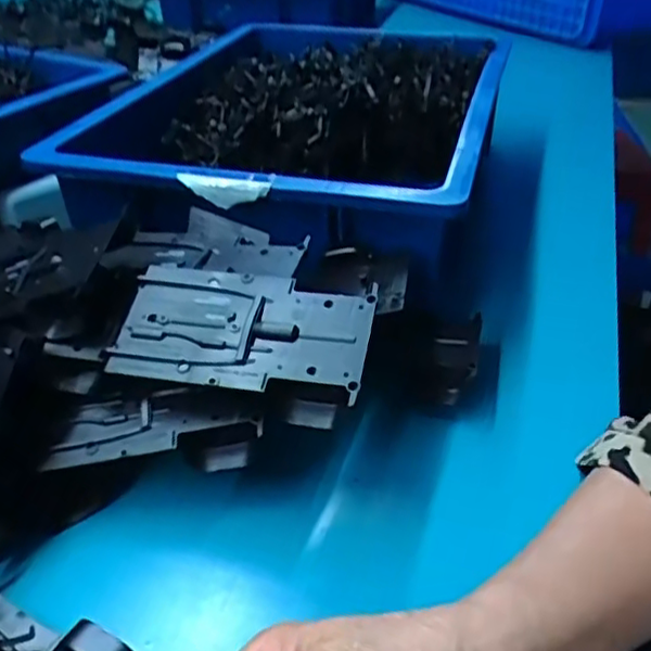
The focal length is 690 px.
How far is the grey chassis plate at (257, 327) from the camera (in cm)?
35.5
